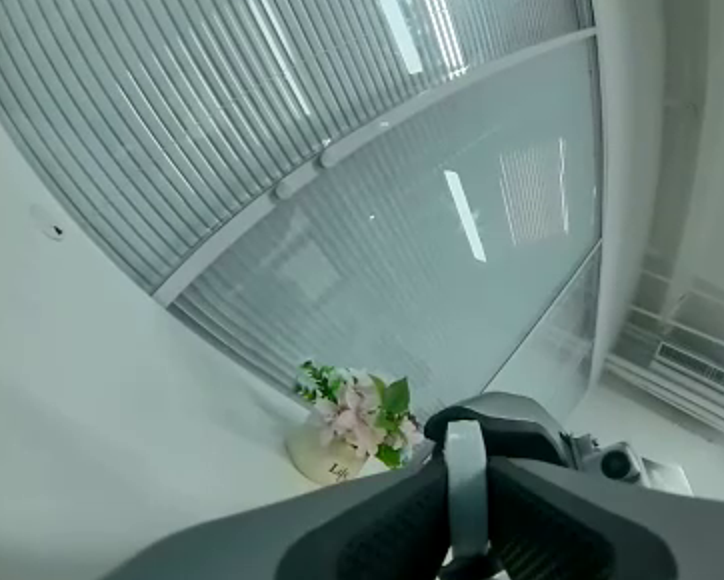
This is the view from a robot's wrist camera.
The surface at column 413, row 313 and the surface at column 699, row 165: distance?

I get 226.9 cm.

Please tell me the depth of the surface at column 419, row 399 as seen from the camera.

Around 95.3 cm.

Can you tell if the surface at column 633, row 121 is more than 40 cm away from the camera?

Yes

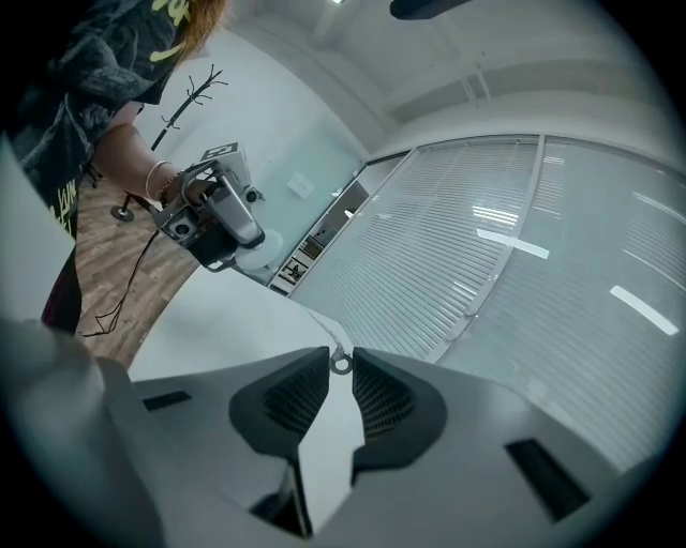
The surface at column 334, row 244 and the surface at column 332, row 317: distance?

I get 59.3 cm.

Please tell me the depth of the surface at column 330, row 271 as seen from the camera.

Around 106.9 cm.

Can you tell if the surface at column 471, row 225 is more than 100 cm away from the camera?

No

